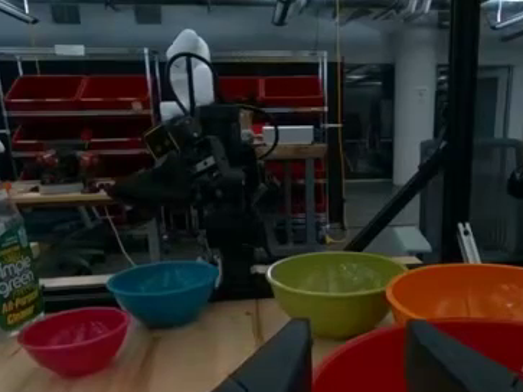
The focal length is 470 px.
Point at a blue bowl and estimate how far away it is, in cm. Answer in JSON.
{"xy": [164, 299], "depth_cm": 60.9}
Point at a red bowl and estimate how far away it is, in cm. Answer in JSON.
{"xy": [94, 324], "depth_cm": 57.6}
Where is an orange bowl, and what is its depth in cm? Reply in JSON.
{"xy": [484, 291], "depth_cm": 52.6}
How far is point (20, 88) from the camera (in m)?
3.423
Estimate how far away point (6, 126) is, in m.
3.516
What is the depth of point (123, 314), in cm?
57.2
